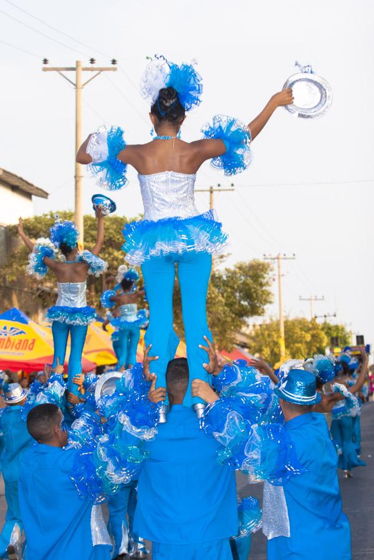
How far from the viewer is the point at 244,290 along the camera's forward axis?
34.9 m

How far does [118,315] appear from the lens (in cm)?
1287

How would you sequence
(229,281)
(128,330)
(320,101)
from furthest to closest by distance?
(229,281), (128,330), (320,101)

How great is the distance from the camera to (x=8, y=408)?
8055 mm

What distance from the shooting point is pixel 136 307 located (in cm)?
1288

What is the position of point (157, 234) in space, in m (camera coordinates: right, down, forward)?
(-0.17, -0.26, 4.68)

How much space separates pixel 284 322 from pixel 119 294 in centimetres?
5224

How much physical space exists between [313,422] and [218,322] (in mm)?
28614

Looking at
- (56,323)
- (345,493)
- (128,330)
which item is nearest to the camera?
(56,323)

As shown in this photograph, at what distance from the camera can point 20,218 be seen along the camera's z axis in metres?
9.38

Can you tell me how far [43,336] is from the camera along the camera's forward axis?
16688 mm

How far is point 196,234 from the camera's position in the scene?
15.3 ft

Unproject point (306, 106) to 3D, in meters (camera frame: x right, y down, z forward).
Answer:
(0.77, -1.12, 5.16)

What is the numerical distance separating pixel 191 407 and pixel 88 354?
14.0 metres

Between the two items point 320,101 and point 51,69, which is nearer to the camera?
point 320,101

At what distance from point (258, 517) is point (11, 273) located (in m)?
24.6

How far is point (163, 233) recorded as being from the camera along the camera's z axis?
4652 mm

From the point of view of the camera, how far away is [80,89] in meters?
20.5

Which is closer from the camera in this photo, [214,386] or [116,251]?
[214,386]

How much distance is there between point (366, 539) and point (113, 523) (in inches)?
97.5

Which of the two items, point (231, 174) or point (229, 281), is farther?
point (229, 281)

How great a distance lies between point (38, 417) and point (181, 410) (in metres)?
0.90

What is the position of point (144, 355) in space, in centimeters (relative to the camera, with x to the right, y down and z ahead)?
(-25, 44, 470)
